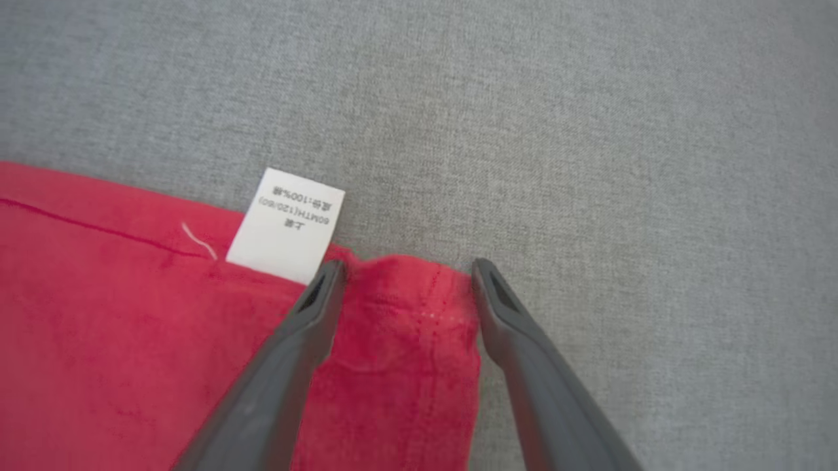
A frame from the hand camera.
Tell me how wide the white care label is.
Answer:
27 millimetres
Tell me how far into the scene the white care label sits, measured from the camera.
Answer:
99 millimetres
